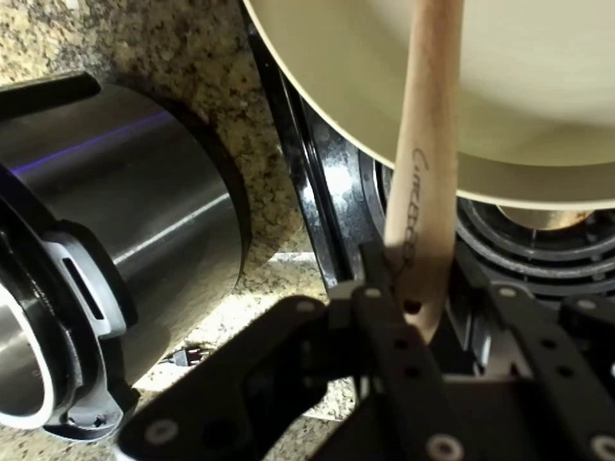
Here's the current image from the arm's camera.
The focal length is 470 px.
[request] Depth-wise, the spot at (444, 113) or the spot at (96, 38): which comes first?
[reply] spot at (444, 113)
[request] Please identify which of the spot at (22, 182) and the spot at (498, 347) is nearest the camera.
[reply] spot at (498, 347)
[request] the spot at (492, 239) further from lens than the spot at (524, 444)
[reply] Yes
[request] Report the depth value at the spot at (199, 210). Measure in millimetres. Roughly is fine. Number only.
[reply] 368
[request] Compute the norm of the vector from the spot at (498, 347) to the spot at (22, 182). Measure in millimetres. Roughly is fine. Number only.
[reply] 274
